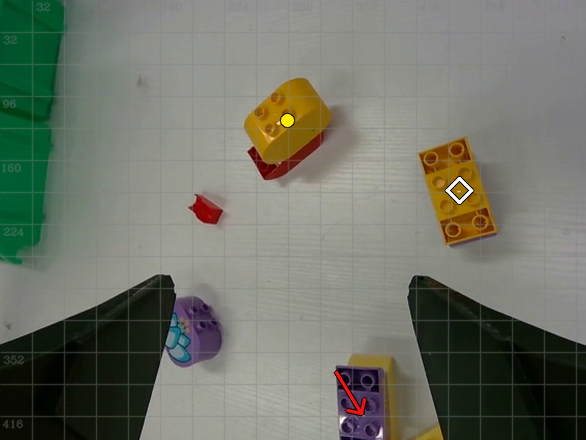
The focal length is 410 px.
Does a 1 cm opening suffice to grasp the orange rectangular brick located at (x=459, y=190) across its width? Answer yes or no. No
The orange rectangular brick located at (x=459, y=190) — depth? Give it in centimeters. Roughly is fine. 25 cm
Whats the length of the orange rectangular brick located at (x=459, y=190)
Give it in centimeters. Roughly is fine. 6 cm
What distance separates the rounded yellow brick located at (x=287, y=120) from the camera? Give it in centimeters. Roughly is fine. 29 cm
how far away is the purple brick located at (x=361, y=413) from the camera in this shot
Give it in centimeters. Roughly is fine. 27 cm
